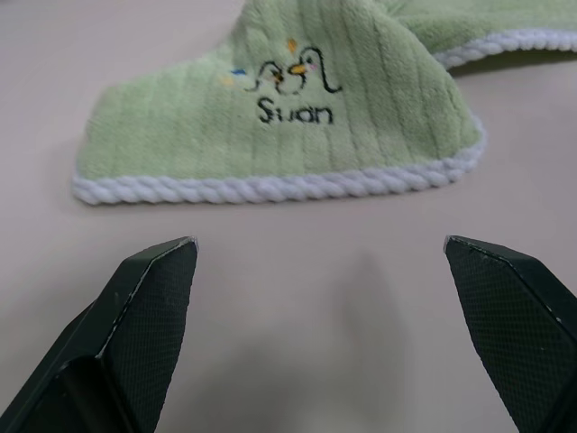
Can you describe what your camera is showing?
A light green ribbed cloth with a white braided edge and embroidered birds above the word "Swan" lies on a pale surface, beyond two dark gripper fingers.
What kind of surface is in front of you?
A plain, pale, smooth surface
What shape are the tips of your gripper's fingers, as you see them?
Tapered and wedge-like
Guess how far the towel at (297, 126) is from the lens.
Approximately 17.0 centimeters
